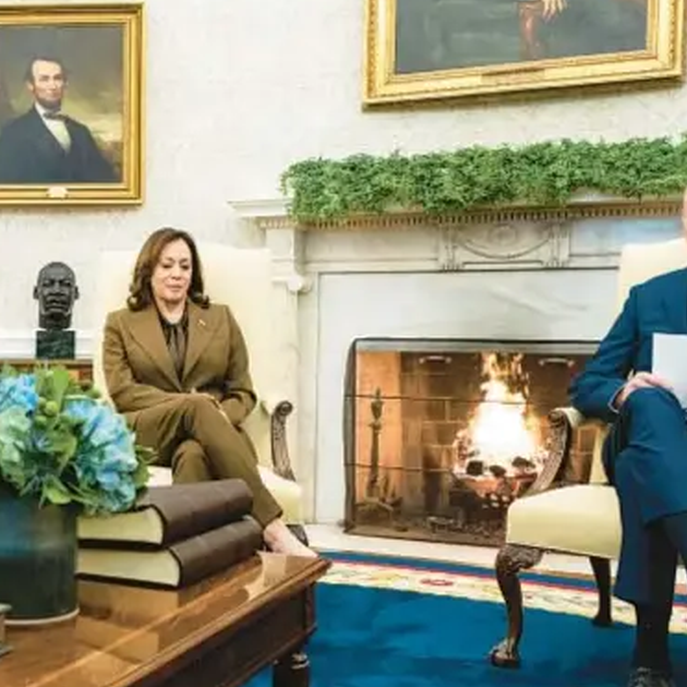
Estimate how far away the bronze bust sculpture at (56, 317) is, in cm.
311.7
